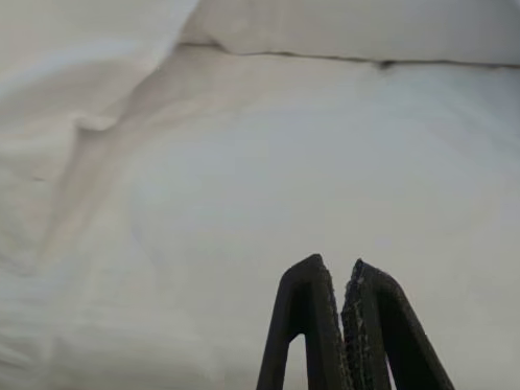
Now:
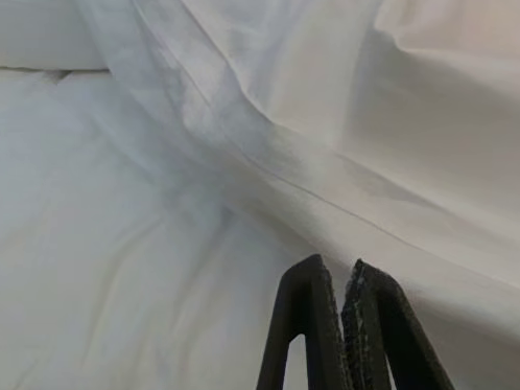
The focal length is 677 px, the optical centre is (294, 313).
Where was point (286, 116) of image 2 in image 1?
out of view
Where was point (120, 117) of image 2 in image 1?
[485, 107]
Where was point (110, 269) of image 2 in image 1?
out of view
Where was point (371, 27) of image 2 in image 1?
out of view
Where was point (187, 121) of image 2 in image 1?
out of view
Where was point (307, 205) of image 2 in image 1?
out of view
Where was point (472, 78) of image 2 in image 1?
out of view
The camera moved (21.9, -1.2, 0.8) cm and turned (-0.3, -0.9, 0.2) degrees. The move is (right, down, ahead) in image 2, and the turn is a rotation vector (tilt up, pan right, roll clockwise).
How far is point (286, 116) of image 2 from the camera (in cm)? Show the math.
Match in image 1: out of view, so can't triangulate
Depth by eye ~ 19.1 cm
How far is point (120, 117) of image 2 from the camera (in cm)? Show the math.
Match in image 1: (485, 107)
Lens distortion: small
With the camera's turn undone = (485, 107) rotated by (0.3, 0.9, -0.2) degrees = (496, 101)
Shift in x = 496 - 120 = 376 px
Pixels from centre = 496 - 294 = 202 px
Depth = (focal length * move right - pixels from centre * move ahead) / shift = (677 * 21.9 - 202 * 0.8) / 376 = (14826.3 - 161.6) / 376 = 14664.7 / 376 = 39.0 cm
